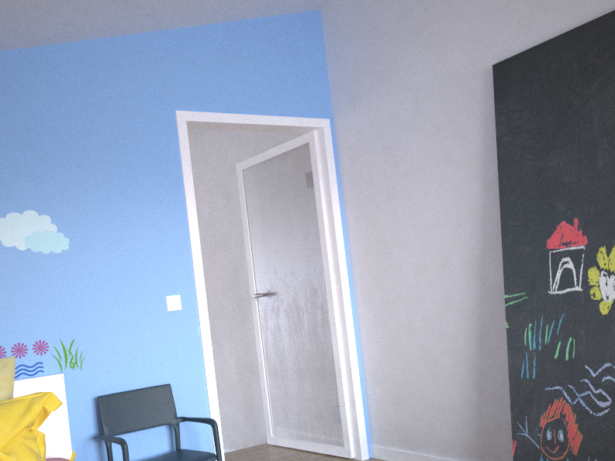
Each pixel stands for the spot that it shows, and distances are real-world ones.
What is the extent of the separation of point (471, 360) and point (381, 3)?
6.70 feet

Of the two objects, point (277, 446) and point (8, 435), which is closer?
point (8, 435)

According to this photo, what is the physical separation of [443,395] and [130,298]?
1742 mm

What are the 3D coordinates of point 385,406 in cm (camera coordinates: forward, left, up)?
(407, -47, -106)

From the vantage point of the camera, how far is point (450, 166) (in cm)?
359

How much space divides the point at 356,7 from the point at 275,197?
1.31m

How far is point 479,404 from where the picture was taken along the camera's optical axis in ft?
11.4

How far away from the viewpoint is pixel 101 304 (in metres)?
3.40

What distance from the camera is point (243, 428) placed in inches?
219

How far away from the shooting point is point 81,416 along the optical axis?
3.26 m

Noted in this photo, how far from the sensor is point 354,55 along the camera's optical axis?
4.20 metres

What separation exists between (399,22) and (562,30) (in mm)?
1061

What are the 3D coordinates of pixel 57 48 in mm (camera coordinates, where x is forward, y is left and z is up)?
(3487, 1247, 905)

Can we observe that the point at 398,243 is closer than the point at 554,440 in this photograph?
No

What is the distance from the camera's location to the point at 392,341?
400 centimetres

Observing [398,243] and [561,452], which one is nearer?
[561,452]

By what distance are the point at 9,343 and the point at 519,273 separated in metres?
2.36

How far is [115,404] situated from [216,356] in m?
2.65

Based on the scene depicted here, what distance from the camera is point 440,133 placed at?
3.64m

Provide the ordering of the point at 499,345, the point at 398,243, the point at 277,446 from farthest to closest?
1. the point at 277,446
2. the point at 398,243
3. the point at 499,345

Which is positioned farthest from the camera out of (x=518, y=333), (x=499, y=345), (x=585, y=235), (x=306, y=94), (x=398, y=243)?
(x=306, y=94)

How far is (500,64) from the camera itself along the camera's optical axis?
3271 mm

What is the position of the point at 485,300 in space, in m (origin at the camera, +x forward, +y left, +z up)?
(3.42, -0.88, -0.35)
